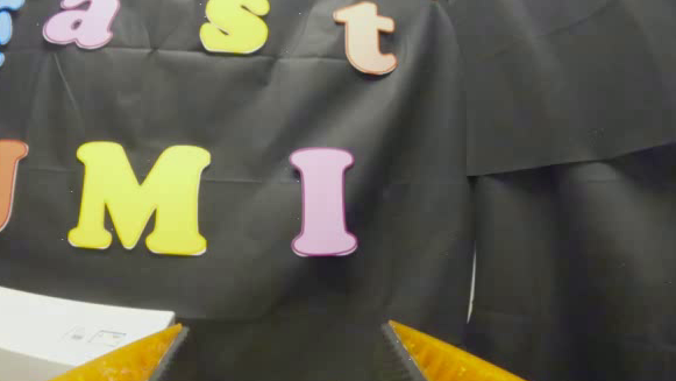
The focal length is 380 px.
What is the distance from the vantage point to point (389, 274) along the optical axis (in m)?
0.968

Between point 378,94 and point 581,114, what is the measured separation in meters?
0.561

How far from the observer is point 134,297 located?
78.1cm

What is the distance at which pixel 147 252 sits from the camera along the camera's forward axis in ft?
2.656

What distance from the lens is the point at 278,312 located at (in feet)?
2.869

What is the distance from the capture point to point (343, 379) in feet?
2.932

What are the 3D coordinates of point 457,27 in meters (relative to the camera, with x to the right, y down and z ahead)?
(0.430, -0.614, 1.117)

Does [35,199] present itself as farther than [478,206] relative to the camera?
No

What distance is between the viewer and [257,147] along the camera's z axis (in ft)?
3.028

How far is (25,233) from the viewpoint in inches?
27.29

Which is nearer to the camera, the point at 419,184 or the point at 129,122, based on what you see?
the point at 129,122

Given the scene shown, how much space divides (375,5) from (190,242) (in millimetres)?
1001

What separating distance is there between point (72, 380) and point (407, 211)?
0.957 metres

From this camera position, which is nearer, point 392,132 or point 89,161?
point 89,161

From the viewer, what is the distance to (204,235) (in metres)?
0.856

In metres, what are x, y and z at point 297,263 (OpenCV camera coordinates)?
(-0.097, 0.206, 0.902)

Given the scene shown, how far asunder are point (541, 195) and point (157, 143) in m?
0.947

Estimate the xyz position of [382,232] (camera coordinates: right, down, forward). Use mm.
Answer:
(119, 125, 979)

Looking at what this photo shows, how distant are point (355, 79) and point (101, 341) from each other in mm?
947

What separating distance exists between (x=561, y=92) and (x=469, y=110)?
33.7 centimetres

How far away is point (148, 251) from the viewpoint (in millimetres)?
811
